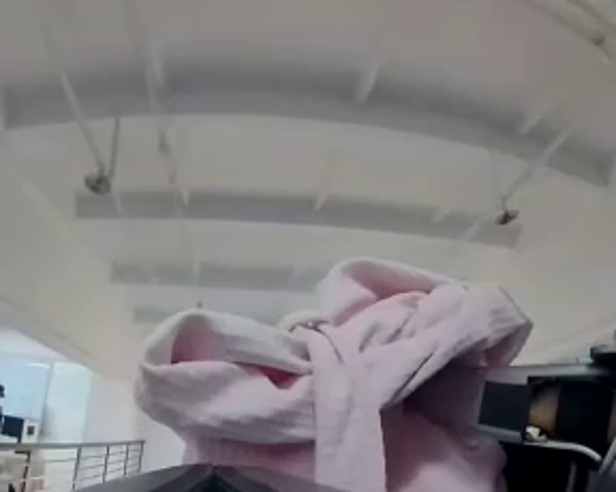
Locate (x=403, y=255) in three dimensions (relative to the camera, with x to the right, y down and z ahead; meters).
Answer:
(1.321, 0.115, 4.641)

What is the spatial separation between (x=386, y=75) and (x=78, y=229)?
3521mm

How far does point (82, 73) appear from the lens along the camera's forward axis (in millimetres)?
1904

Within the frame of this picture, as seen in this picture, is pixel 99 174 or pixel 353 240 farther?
pixel 353 240

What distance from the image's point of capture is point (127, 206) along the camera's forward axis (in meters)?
3.226

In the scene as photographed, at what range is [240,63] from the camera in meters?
2.163

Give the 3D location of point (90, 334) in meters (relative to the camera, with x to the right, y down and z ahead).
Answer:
(-2.963, 1.173, 3.651)

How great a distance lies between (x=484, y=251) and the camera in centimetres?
455.2

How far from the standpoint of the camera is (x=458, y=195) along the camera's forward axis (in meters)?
3.654

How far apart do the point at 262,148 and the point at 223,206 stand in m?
0.878

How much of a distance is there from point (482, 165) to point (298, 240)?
87.66 inches

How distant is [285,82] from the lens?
2.345m

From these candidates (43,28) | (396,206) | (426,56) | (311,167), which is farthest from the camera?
(396,206)

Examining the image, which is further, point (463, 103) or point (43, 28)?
point (463, 103)

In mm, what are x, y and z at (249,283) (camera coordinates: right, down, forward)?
(-856, 546, 4733)

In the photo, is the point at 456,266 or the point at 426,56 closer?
the point at 426,56

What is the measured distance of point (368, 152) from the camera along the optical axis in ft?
10.178

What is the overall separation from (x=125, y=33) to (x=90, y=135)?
0.749m

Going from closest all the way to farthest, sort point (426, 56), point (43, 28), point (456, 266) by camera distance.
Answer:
point (43, 28)
point (426, 56)
point (456, 266)

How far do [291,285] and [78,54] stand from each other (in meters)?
3.910

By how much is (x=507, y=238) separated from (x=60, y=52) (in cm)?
514.5

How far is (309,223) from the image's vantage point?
12.111 feet

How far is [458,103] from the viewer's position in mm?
2604
